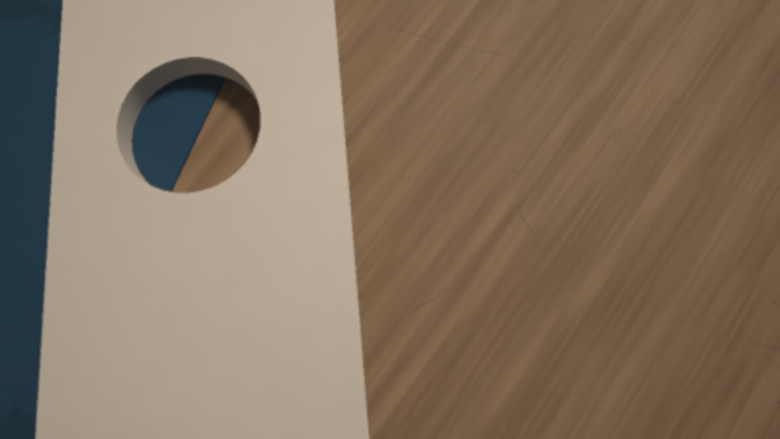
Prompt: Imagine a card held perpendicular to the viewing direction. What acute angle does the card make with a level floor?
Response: 12 deg

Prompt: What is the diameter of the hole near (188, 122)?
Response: 1.5 in

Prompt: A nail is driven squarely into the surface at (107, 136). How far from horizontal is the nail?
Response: 90 deg

